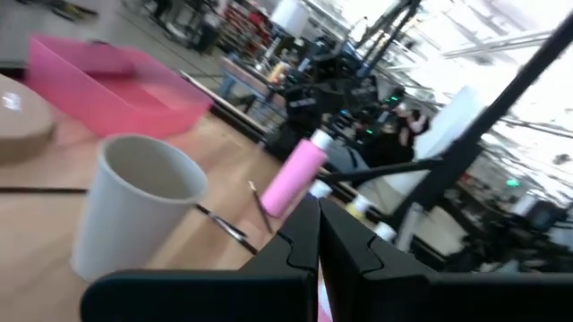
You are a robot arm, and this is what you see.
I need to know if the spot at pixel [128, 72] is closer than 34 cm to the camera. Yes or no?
no
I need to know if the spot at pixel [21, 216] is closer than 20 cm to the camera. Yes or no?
no
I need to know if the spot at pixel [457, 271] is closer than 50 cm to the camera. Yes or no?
no
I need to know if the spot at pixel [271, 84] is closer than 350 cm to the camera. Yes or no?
yes
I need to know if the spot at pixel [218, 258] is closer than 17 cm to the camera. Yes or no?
no
